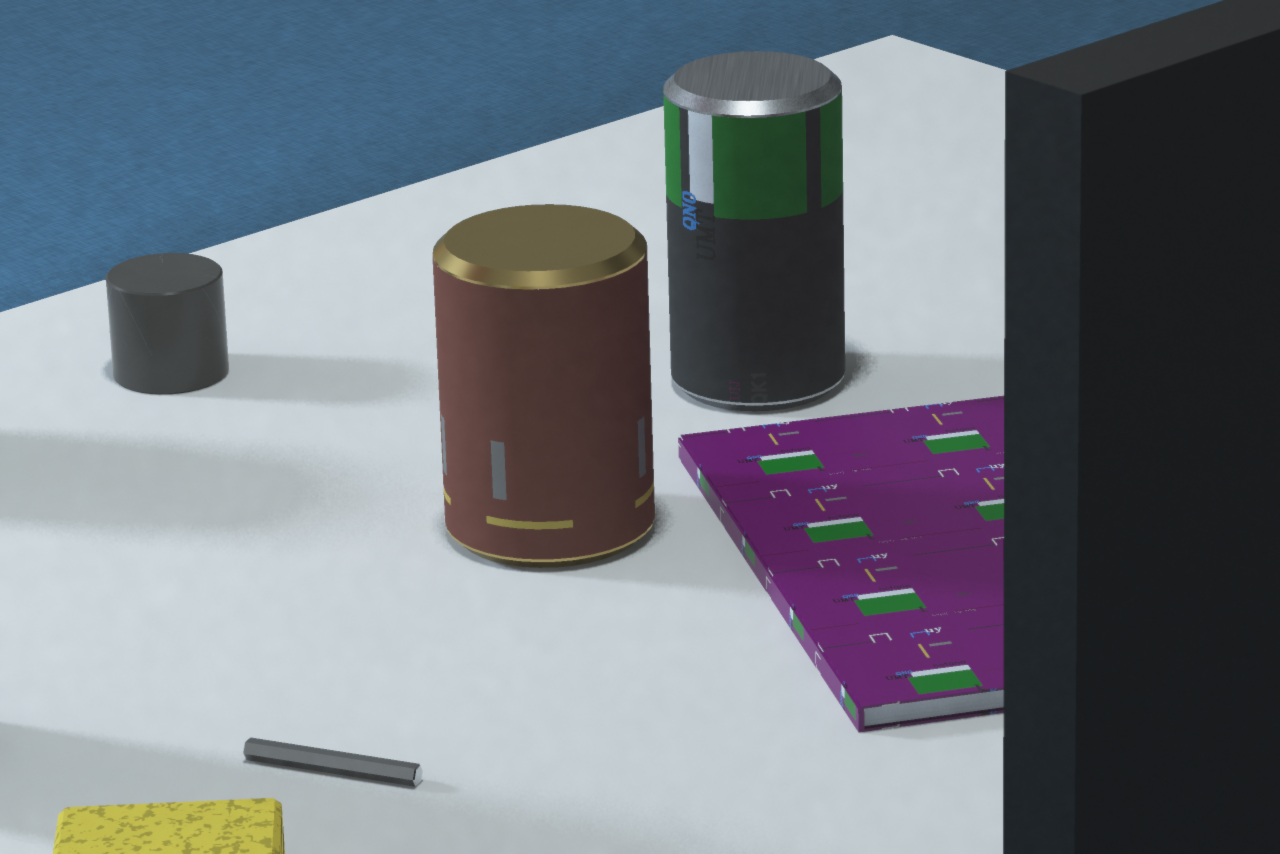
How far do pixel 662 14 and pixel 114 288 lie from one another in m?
2.466

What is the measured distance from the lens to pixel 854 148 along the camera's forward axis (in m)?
2.023

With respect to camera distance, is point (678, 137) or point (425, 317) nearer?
point (678, 137)

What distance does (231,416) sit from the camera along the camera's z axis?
1.764m

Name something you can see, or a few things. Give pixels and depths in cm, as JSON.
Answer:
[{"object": "cylinder", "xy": [167, 323], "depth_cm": 177.4}]

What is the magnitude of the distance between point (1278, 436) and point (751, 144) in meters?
0.777

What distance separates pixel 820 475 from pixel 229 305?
0.308 m

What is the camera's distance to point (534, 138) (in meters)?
3.912

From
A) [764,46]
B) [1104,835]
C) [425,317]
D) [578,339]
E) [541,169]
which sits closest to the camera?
[1104,835]

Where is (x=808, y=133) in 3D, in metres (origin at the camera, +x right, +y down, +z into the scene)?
(0.061, -0.107, 1.714)

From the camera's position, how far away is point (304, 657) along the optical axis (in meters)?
1.568

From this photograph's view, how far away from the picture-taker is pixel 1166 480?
0.924m

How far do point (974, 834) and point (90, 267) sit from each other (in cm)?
229.7

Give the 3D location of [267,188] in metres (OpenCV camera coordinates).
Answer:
(-0.303, -0.194, 3.817)

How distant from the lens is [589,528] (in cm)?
162.2

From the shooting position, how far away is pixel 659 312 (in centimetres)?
185.1

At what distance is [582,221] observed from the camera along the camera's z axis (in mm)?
1630

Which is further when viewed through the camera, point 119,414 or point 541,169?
point 541,169
